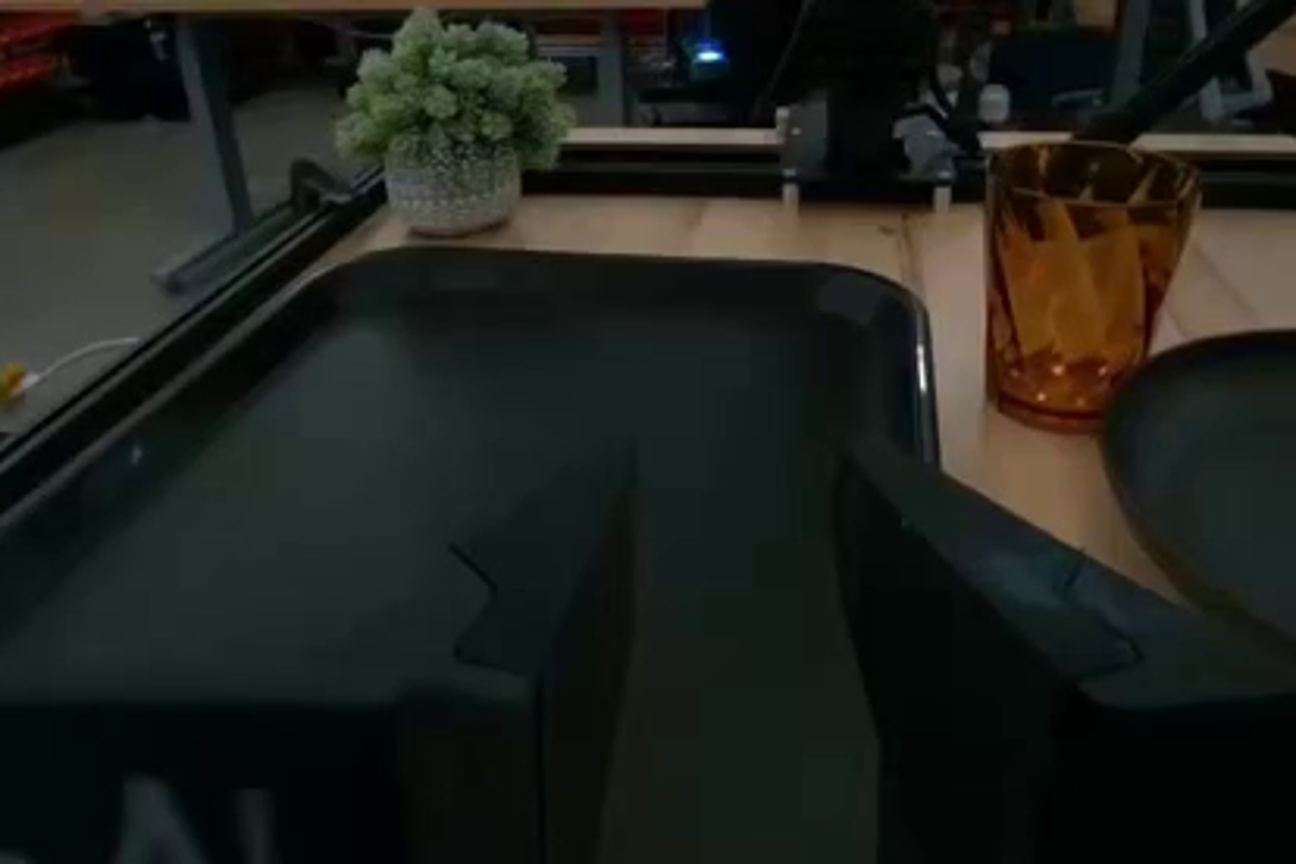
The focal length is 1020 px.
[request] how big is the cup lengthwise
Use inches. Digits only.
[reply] 5.1
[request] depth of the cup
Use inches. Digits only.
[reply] 16.4
